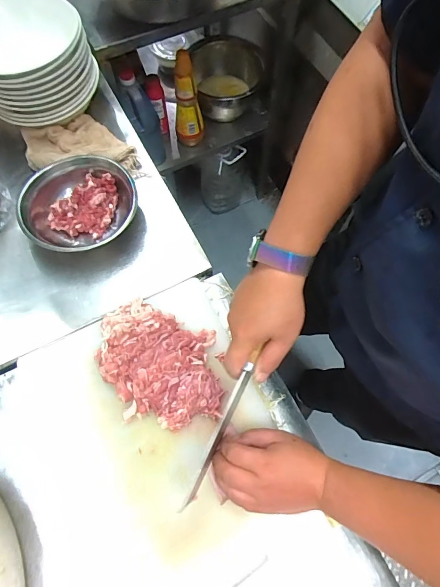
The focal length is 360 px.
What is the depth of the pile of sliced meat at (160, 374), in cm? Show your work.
Edge pixels: (162, 311), (162, 427)
True span ~ 15.8 cm
Span in pixels = 427 - 311 = 116 px
Distance from the camera = focal length * true span / span in pixels = 360 * 15.8 / 116 = 49.0 cm
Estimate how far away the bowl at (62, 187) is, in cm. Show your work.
Edge pixels: (16, 203), (138, 204)
True span ~ 19.5 cm
Span in pixels = sqrt((138 - 16)**2 + (204 - 203)**2) = 122 px
Distance from the camera = focal length * true span / span in pixels = 360 * 19.5 / 122 = 57.5 cm
